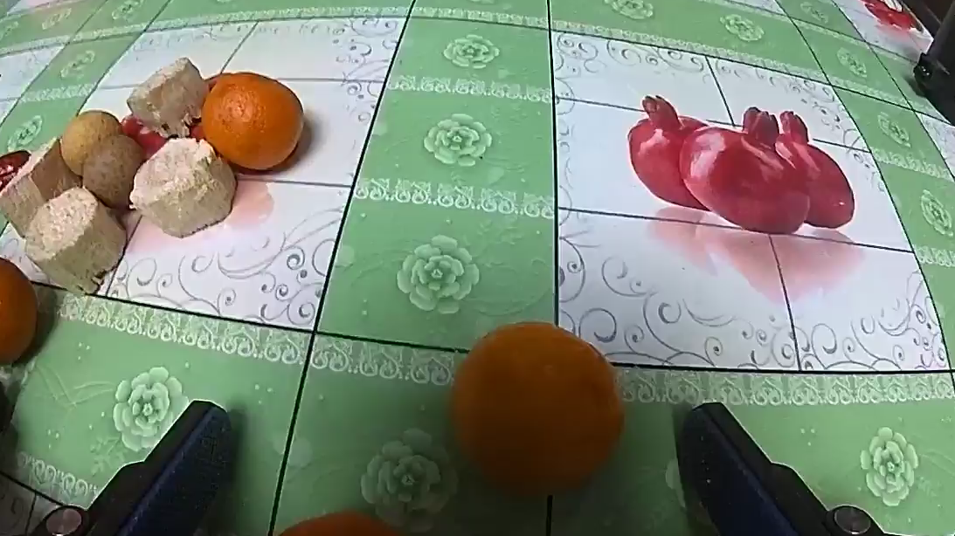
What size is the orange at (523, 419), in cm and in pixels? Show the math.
Real size ≈ 3.1 cm
Edge pixels: (477, 466), (594, 349)
Size in pixels = √((594 - 477)² + (466 - 349)²) = 165 px
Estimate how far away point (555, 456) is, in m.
0.088
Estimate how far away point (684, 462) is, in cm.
10.6
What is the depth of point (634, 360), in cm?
12.3
